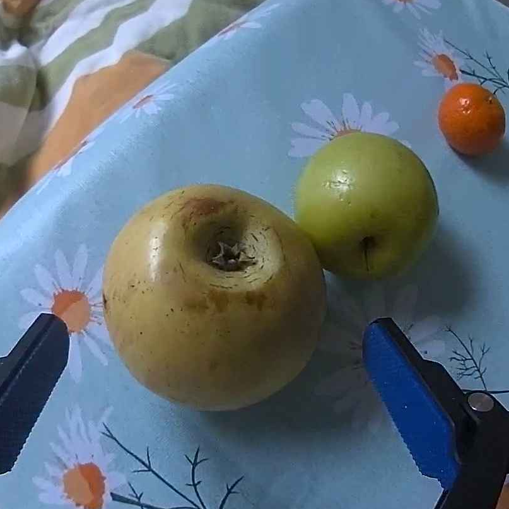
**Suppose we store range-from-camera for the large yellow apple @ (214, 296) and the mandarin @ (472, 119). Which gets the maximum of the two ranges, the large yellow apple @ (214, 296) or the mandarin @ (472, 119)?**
the mandarin

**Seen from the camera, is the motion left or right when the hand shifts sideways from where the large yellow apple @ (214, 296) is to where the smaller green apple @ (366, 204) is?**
right

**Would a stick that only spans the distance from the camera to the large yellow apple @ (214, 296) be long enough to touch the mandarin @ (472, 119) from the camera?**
no

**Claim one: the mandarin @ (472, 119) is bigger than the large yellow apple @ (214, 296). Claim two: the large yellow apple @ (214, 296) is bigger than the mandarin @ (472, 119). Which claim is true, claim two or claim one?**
claim two

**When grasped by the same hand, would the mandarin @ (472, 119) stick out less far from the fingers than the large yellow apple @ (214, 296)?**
yes

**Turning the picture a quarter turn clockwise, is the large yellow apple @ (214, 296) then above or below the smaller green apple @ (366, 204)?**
above

